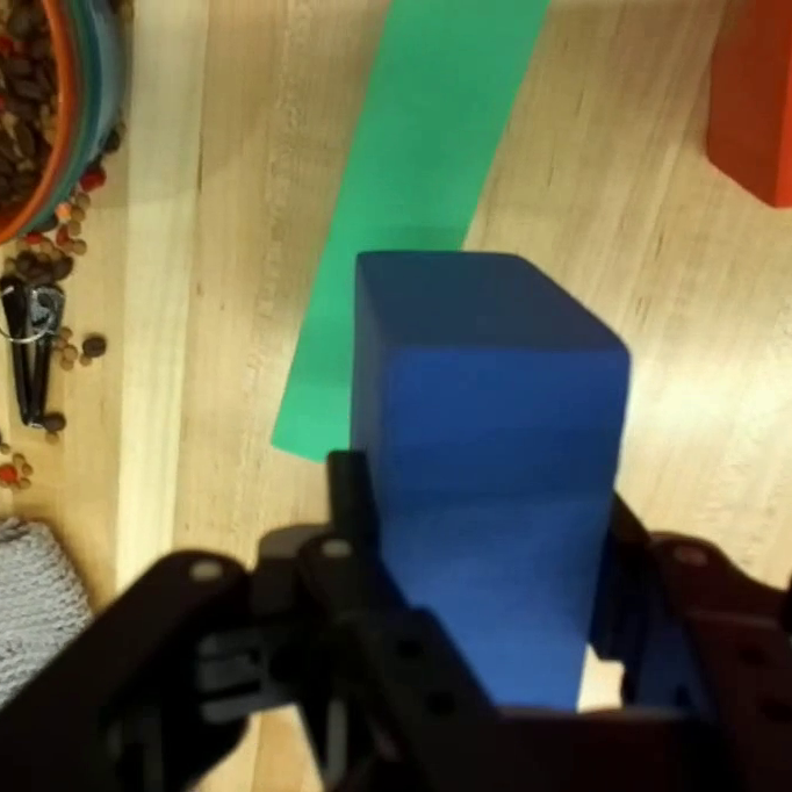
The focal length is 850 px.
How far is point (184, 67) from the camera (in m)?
0.30
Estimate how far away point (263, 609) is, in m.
0.12
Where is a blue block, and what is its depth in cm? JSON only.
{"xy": [488, 367], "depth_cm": 12.4}
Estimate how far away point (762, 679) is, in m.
0.09
